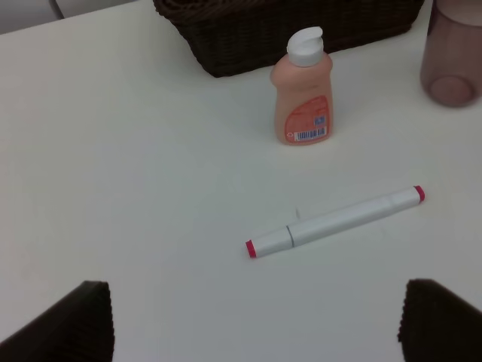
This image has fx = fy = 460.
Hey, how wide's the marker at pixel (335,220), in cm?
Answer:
1.7cm
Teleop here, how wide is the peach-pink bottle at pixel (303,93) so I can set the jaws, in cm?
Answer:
4.9cm
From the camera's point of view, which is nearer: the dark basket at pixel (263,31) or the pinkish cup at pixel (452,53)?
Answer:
The pinkish cup
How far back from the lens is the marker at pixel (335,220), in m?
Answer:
0.383m
